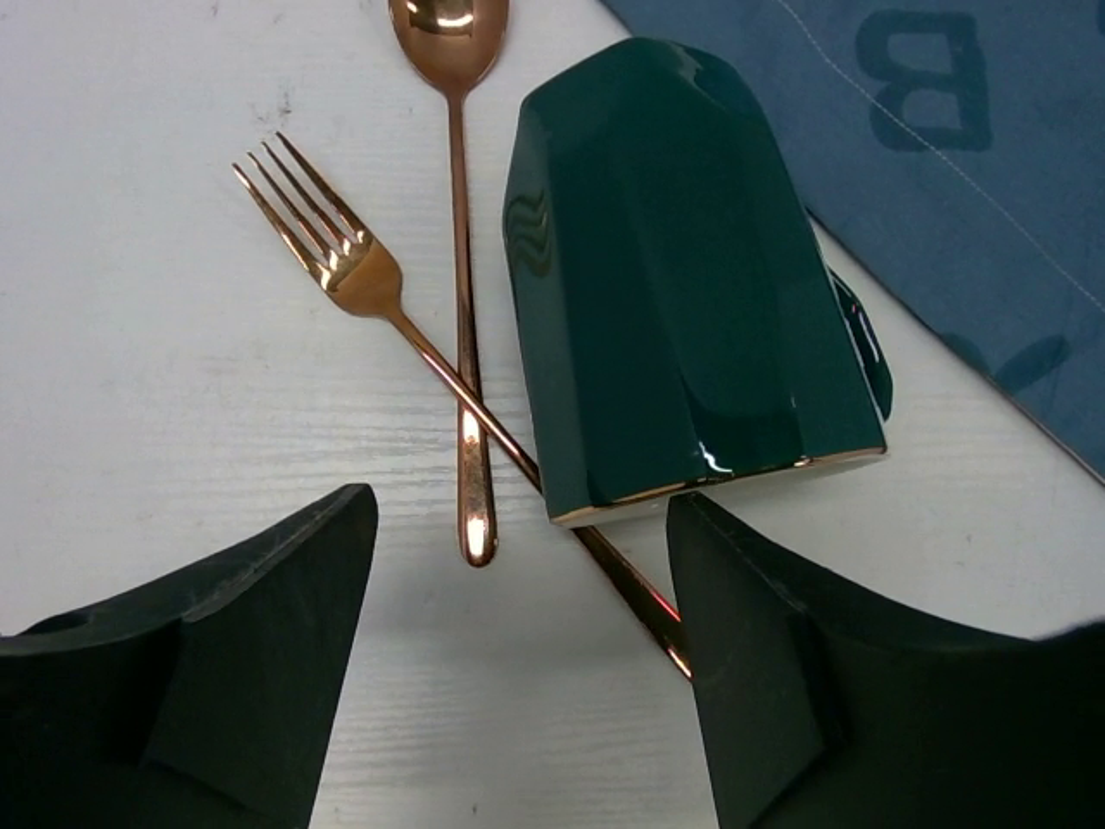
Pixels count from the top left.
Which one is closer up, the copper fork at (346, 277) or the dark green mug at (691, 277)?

The dark green mug.

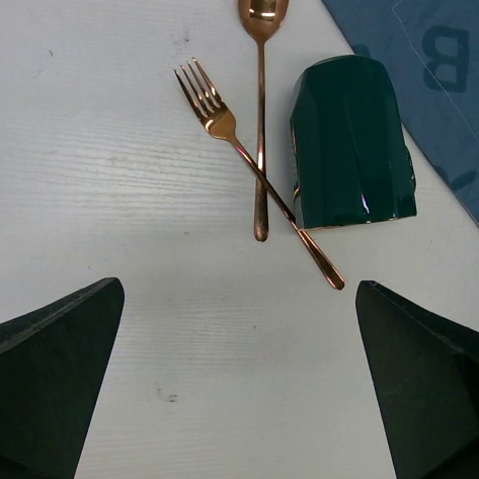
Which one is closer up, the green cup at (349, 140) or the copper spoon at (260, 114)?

The green cup.

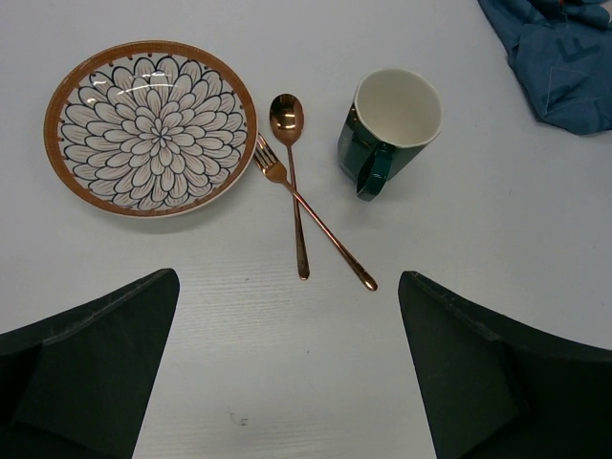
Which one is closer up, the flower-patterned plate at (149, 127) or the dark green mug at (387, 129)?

The dark green mug.

